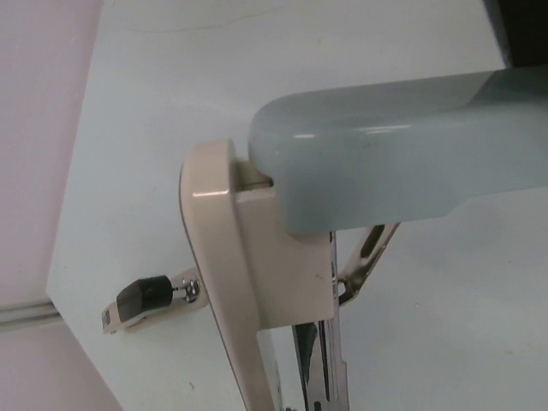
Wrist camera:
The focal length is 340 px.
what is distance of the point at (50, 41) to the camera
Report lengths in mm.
451
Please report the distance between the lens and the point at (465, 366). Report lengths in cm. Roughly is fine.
20
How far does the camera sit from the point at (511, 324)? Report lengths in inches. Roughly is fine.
7
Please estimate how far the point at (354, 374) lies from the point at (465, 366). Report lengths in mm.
85
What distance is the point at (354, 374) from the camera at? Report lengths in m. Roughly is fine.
0.25
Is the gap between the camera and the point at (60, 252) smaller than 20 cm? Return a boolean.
False
